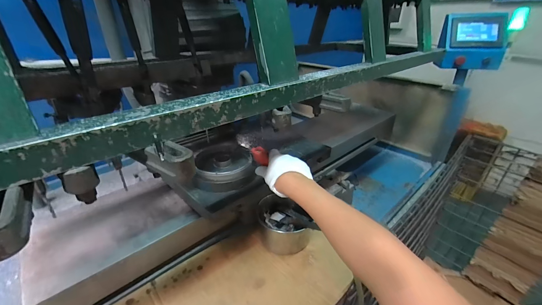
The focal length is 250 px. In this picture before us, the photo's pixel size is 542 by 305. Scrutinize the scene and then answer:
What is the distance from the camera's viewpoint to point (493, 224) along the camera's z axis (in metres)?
1.15

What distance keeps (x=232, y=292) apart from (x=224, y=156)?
0.30 meters

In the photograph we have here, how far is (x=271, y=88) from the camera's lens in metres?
0.38

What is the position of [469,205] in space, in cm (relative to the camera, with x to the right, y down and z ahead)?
(94.7, 25.1, 117.4)

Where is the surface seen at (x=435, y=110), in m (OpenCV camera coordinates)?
(0.826, -0.212, 1.238)

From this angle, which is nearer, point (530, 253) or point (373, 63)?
point (373, 63)

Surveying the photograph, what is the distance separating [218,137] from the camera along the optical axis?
838 mm

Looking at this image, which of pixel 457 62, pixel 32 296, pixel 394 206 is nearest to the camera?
pixel 32 296

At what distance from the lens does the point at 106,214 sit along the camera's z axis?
23.37 inches

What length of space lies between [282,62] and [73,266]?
0.54 metres

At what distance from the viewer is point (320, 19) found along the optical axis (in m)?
1.02

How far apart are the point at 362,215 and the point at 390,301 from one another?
11.1 centimetres

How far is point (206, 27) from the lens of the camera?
792 mm

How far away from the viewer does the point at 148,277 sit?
544mm

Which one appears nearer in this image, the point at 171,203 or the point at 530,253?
the point at 171,203

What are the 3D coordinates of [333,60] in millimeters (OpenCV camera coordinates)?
(322, -470, 1263)

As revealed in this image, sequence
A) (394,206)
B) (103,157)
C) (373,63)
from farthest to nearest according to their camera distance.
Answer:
(394,206) > (373,63) > (103,157)

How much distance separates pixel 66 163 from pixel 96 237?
1.284 feet

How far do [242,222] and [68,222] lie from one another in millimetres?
399

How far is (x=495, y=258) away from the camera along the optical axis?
1.21 meters

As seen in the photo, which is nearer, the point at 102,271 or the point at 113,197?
the point at 102,271

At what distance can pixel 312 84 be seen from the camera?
0.45 meters

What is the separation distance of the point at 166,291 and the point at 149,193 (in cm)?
25.2
